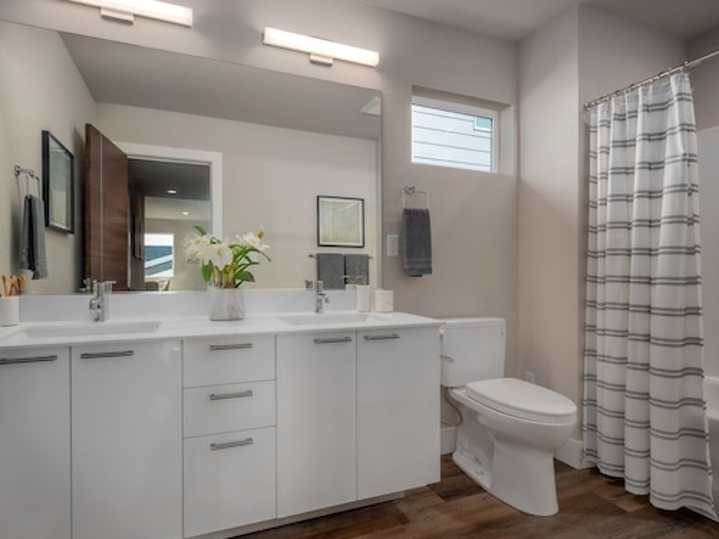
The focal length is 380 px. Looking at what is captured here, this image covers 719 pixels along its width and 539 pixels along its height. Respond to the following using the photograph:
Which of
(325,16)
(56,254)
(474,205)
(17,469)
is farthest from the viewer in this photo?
(474,205)

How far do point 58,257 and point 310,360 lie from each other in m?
1.20

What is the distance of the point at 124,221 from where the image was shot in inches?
67.6

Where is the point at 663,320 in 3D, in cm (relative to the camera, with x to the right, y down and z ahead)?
(140, 24, 181)

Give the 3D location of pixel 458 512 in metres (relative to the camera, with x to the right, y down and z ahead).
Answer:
(0.45, 1.12, 1.75)

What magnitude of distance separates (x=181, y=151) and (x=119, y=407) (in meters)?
1.19

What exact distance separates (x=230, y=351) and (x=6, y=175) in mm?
1205

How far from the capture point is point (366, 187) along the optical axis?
2.18 metres

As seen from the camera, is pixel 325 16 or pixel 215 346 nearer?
pixel 215 346

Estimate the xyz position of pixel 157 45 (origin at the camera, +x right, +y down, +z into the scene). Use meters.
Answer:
(-0.96, -1.06, 1.74)

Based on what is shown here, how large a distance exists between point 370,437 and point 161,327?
1019 millimetres

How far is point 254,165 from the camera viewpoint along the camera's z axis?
6.34 ft

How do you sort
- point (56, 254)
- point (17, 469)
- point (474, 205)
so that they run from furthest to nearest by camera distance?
point (474, 205) > point (56, 254) > point (17, 469)

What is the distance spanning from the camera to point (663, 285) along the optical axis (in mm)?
1814

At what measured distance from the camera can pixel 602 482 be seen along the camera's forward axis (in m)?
2.03

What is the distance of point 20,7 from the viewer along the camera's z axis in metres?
1.52

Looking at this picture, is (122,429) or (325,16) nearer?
(122,429)

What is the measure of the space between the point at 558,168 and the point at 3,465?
2.86 metres

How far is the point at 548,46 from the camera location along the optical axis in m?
2.37

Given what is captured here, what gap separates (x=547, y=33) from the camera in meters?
2.38

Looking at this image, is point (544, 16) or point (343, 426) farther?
point (544, 16)

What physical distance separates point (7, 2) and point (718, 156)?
3.70 metres

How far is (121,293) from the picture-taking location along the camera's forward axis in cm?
171
